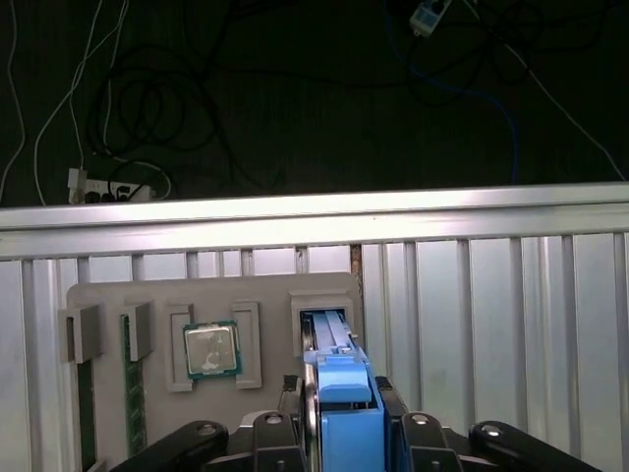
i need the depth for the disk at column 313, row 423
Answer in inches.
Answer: 5.1 inches.
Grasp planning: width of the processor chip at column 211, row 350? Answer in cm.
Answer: 3.6 centimetres.
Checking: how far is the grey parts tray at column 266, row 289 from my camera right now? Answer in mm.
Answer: 273 millimetres.
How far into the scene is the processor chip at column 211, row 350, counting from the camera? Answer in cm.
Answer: 26.0 centimetres.
